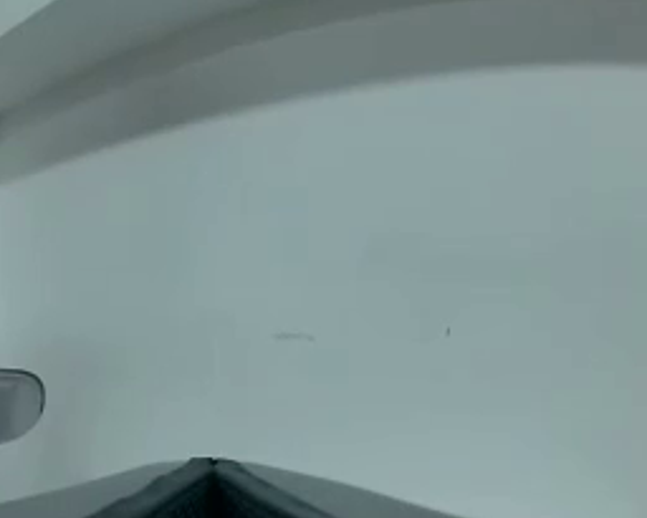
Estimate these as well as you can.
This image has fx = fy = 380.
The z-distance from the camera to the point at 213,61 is 47cm.
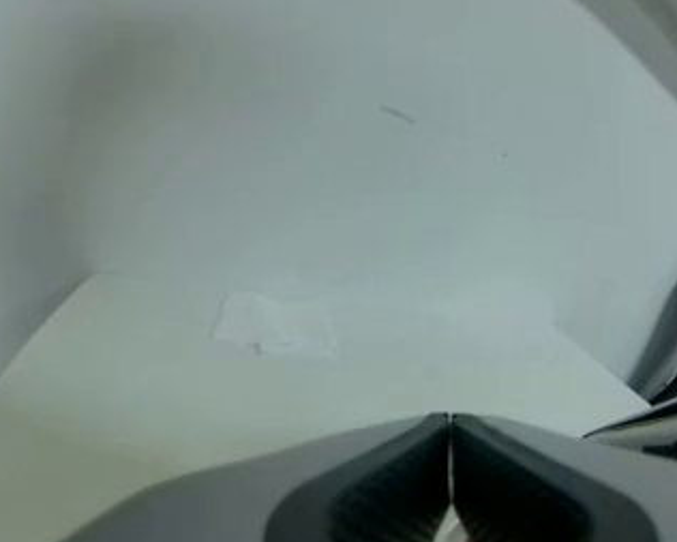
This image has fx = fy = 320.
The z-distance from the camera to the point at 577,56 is 34cm.
